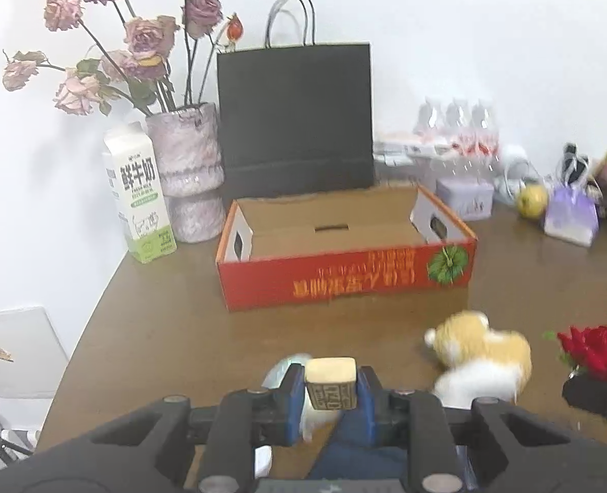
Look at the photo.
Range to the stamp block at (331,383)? 0.120 meters
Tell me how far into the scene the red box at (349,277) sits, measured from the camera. 0.471 meters
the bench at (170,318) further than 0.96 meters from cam Nope
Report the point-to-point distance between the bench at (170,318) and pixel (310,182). 0.334 meters
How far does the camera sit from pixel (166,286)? 0.559 meters
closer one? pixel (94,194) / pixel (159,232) Pixel (159,232)
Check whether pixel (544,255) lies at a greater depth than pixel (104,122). Nope
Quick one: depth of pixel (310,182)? 0.664 meters
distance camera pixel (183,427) 0.085 meters
